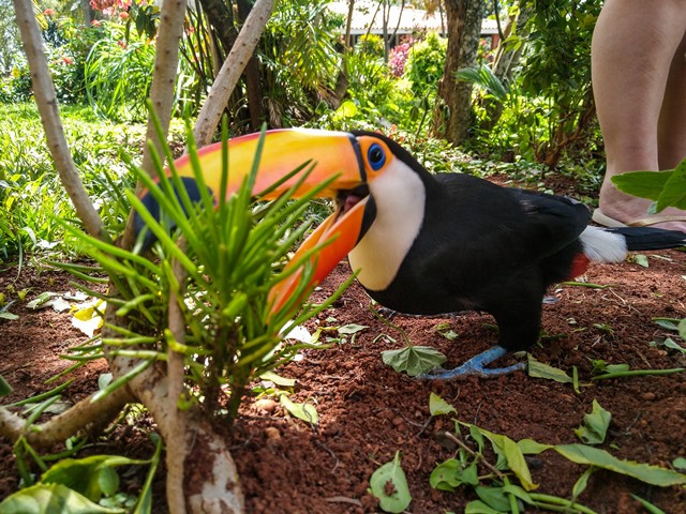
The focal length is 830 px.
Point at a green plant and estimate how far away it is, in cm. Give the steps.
Pixel: (207, 286)
Edge pixels: (188, 404), (224, 132)
Size in the image = √((224 - 188)² + (404 - 132)²) = 274 px
Actual size ≈ 17.1 cm
Depth = focal length · actual size / size in the image = 830 · 17.1 / 274 = 51.8 cm
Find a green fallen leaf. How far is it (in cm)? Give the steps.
Pixel: (89, 474)
Edge pixels: (41, 479), (148, 463)
Size in the image = √((148 - 41)² + (479 - 463)²) = 108 px
Actual size ≈ 6.8 cm
Depth = focal length · actual size / size in the image = 830 · 6.8 / 108 = 52.3 cm
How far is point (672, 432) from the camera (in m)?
0.63
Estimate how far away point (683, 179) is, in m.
0.59
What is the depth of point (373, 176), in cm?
70.5
